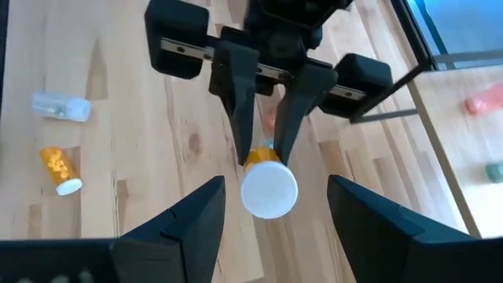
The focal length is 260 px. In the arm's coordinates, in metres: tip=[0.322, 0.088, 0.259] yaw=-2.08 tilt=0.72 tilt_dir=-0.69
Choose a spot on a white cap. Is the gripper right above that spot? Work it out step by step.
White cap: at (269, 189)
Spot straight below the gripper: (277, 188)
Error right in the picture ≈ -0.003 m
Error up in the picture ≈ -0.001 m
Picture right, in the arm's axes = (cos(yaw), sin(yaw)) = (cos(-2.08), sin(-2.08)) = (-0.487, -0.873)
Picture up, in the arm's axes = (-sin(yaw), cos(yaw)) = (0.873, -0.487)
Move = error right * picture right + error up * picture up = -0.003 * (-0.487, -0.873) + (-0.001) * (0.873, -0.487) = (0.001, 0.003) m
Goal = tip + move = (0.322, 0.088) + (0.001, 0.003) = (0.323, 0.091) m
Length of the move = sqrt(0.001^2 + 0.003^2) = 0.003 m
Lined up (within 0.02 m)? 0.003 < 0.02, so yes
